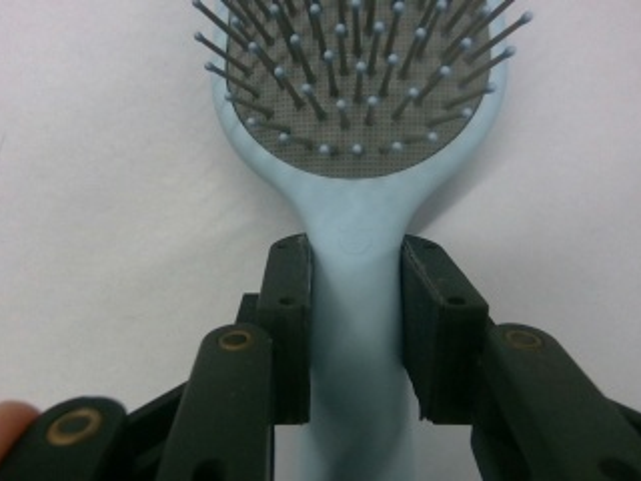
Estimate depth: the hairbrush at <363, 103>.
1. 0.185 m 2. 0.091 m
2
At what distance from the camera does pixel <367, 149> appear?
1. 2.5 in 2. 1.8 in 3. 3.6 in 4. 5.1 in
3
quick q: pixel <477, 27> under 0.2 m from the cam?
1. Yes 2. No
1
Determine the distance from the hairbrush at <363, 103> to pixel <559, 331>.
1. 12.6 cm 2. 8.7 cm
2
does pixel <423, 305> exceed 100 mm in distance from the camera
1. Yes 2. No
2
